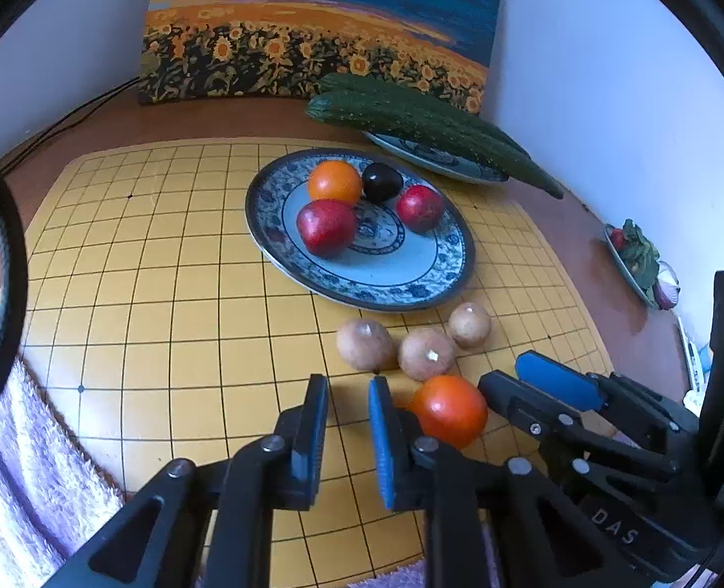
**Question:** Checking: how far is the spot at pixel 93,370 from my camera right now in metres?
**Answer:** 0.10 m.

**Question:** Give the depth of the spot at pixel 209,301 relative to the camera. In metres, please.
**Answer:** 0.14 m.

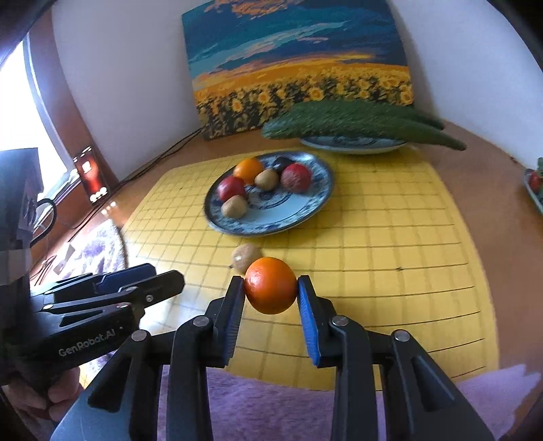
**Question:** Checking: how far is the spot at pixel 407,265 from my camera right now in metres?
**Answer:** 0.14 m.

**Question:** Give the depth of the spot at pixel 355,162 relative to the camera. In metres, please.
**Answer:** 0.25 m.

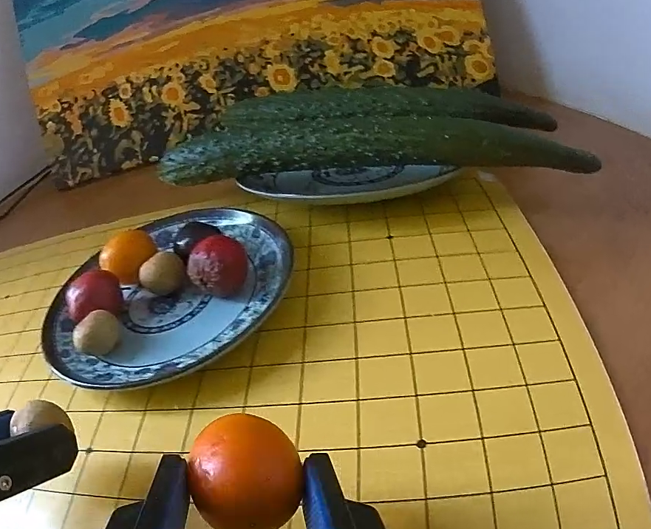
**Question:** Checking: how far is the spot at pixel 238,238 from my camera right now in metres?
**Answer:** 0.28 m.

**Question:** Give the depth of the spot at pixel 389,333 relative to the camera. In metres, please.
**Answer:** 0.21 m.

